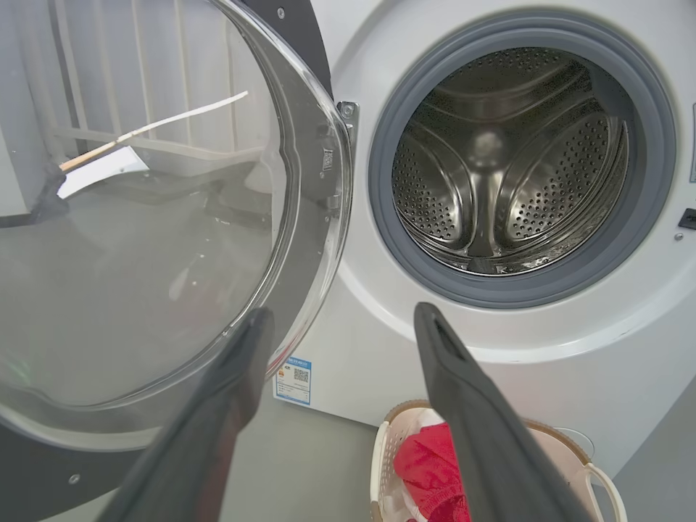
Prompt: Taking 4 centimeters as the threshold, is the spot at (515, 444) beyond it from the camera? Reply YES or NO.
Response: YES

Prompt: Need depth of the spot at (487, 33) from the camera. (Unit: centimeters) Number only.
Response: 32.8

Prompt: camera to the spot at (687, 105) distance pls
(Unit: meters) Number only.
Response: 0.313

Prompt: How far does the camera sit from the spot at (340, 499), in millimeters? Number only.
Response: 515

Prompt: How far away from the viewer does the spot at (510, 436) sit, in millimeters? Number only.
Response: 62

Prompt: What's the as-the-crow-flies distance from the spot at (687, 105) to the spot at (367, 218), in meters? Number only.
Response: 0.341

